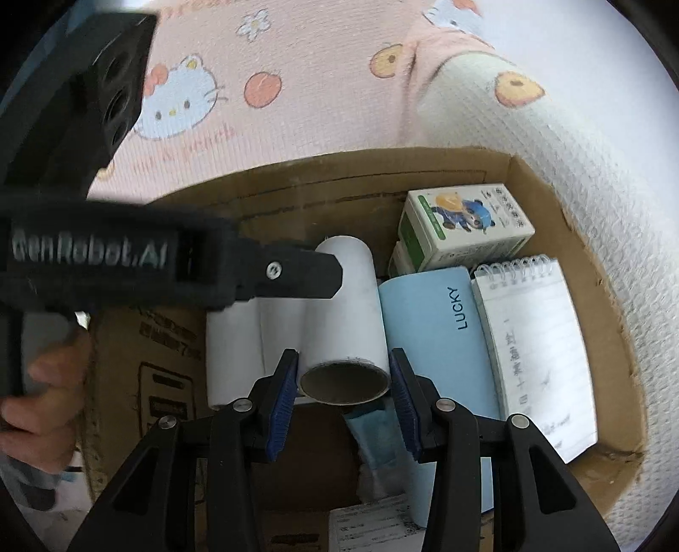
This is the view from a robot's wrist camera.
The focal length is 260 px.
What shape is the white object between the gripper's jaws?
It is a cylinder with an open, round end.
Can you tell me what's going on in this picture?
A black gripper is closing around a white roll in an open cardboard box that also holds a spiral notepad, a blue item marked LUCKY and a small printed carton.
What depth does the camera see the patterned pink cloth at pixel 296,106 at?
358 mm
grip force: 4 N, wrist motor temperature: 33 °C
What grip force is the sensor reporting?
The grip force is 4 N.
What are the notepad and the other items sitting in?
An open cardboard box
